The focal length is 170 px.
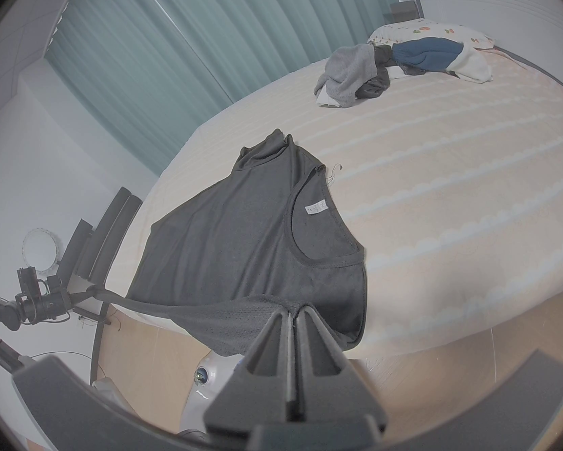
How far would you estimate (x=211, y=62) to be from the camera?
1.083 m

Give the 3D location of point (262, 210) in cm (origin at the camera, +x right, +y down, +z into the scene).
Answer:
(-3.5, -2.7, 31.3)

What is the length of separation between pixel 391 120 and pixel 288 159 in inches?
9.06

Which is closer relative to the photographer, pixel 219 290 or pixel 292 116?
pixel 219 290

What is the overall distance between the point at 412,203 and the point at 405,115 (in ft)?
0.731

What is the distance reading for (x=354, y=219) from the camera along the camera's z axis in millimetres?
219

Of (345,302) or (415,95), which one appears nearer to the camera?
(345,302)

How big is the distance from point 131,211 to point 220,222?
227.1cm

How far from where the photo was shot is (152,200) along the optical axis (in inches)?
30.72

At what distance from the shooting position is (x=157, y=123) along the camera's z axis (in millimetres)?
1550

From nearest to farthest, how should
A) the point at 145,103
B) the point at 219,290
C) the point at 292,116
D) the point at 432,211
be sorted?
the point at 432,211 → the point at 219,290 → the point at 292,116 → the point at 145,103

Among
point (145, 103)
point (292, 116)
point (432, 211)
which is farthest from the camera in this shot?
point (145, 103)

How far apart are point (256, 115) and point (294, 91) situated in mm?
201

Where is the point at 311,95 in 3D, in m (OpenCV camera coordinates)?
(0.105, -0.460, 0.524)

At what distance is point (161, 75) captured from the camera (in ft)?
3.678

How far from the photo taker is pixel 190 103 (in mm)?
1397

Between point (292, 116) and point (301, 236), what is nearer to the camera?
point (301, 236)

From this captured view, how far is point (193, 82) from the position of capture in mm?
1220

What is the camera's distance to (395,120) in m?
0.270

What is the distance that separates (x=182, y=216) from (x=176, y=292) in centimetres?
22.6

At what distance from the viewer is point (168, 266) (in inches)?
14.69

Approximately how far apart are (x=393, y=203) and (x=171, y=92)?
207.0cm

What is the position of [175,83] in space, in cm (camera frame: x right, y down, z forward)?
(-102.5, -132.0, 121.2)
